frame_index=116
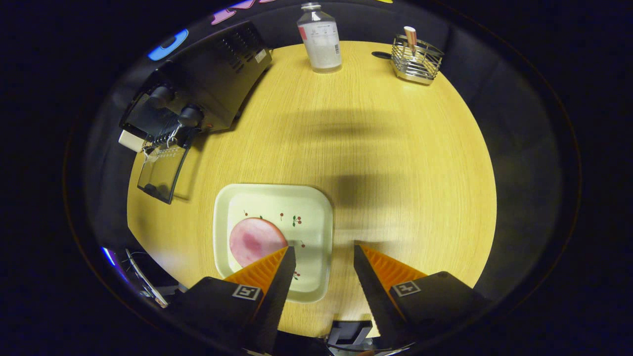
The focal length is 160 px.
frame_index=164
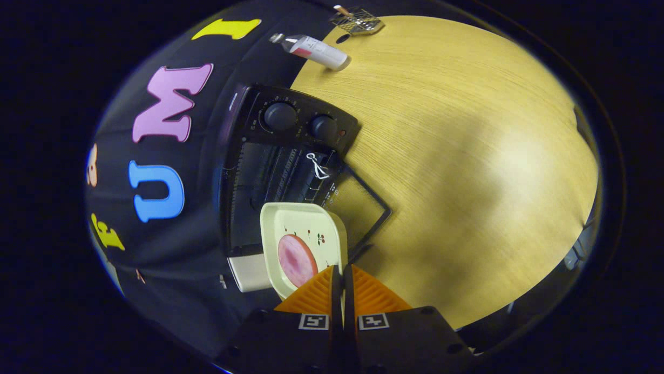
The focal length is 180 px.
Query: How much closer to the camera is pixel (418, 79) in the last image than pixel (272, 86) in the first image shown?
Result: 3.8 centimetres
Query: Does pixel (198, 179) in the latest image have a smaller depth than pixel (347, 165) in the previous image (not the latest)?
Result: No
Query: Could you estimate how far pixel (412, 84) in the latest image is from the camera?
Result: 19.8 centimetres
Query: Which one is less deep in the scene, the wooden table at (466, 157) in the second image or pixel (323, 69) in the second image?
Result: The wooden table at (466, 157) in the second image
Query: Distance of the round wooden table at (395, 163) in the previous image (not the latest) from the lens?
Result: 16.6 centimetres
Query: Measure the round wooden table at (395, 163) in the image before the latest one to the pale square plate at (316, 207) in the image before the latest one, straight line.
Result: 10.4 centimetres
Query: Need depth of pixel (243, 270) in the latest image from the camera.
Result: 48.0 centimetres
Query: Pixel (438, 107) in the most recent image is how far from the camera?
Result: 17.9 centimetres
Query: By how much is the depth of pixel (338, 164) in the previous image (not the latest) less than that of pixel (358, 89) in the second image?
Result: 9.2 centimetres
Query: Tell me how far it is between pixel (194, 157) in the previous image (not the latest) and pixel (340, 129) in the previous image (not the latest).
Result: 26.6 centimetres
